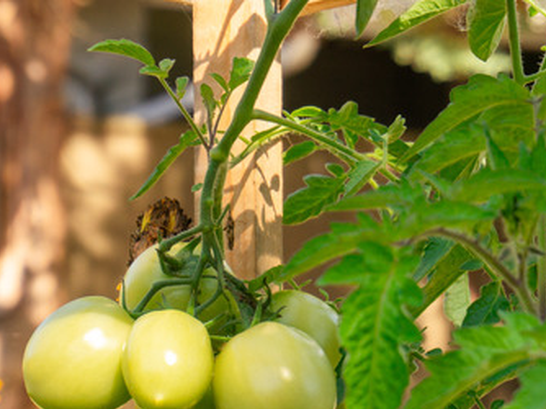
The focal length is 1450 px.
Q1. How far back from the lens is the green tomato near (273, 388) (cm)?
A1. about 67 cm

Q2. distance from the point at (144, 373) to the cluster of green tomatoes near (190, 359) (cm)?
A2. about 2 cm

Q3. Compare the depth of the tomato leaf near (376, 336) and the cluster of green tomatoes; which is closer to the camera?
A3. the tomato leaf

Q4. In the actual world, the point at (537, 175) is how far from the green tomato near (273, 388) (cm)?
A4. about 18 cm

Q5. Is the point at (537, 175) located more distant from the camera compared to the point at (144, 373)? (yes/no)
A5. no

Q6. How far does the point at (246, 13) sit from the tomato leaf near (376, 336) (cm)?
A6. about 45 cm

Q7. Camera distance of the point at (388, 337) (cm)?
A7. about 53 cm

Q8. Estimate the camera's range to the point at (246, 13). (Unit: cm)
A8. about 93 cm

